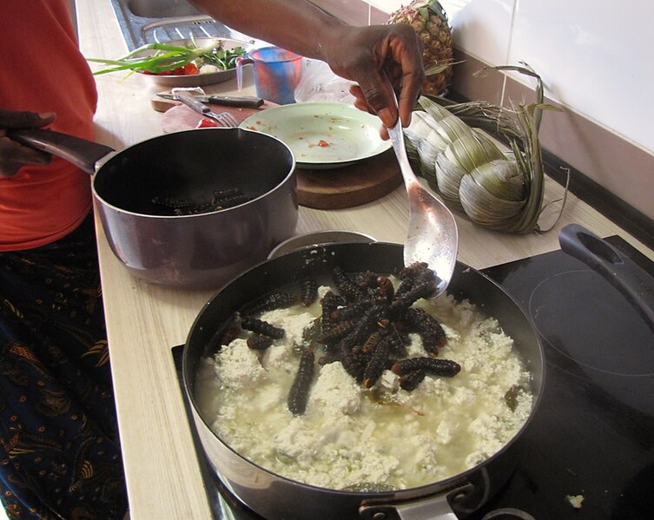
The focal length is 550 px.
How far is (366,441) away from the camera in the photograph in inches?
21.6

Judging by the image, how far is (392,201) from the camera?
1006 mm

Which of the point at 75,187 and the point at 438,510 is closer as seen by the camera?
the point at 438,510

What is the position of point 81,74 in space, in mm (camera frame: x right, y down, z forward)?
(-510, -385, 1131)

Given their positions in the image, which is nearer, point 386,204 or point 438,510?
point 438,510

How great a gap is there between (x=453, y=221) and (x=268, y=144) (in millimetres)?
326

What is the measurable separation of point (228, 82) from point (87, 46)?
61 cm

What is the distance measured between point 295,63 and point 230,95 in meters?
0.20

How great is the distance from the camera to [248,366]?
0.61 meters

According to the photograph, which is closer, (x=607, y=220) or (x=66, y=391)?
(x=607, y=220)

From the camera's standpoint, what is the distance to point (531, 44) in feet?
3.30

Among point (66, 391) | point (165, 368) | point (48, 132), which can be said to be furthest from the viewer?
point (66, 391)

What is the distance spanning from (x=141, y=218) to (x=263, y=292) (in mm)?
184

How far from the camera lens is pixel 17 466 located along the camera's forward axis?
1.14 metres

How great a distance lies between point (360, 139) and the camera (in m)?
1.12

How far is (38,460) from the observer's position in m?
1.16

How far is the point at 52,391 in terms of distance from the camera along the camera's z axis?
1.14 metres

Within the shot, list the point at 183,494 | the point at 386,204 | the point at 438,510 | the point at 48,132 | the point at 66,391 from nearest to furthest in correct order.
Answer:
the point at 438,510, the point at 183,494, the point at 48,132, the point at 386,204, the point at 66,391

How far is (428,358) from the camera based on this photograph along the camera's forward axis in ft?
2.02

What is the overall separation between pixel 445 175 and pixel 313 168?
0.24 m

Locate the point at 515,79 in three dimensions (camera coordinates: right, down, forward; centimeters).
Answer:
(37, -35, 106)

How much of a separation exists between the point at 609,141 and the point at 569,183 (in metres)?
0.12

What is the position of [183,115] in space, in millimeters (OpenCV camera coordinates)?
(-321, -325, 1222)
